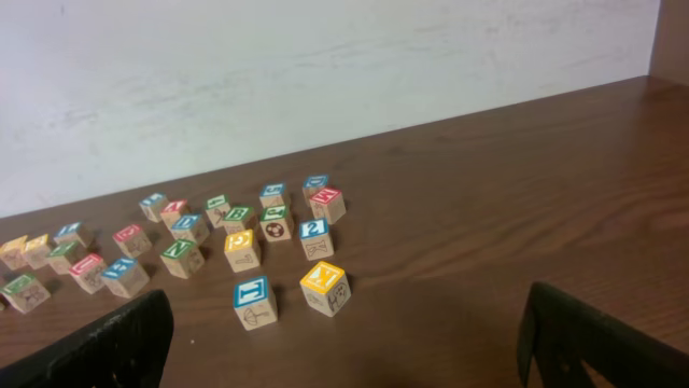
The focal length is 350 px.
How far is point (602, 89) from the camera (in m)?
0.584
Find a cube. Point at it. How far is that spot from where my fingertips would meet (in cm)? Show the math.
Where the fingertips would meet: at (340, 320), depth ≈ 9.5 cm
Cube: at (324, 283), depth ≈ 29.4 cm
Ahead = object depth - fingertip depth = 29.4 - 9.5 = 19.9 cm
Right of the fingertips ≈ -1.4 cm
Down from the fingertips ≈ 4.2 cm
Total distance = √(ahead² + right² + down²) = √(19.9² + (-1.4)² + 4.2²) = 20.4 cm
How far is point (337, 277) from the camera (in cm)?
29.7
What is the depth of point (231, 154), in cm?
61.8
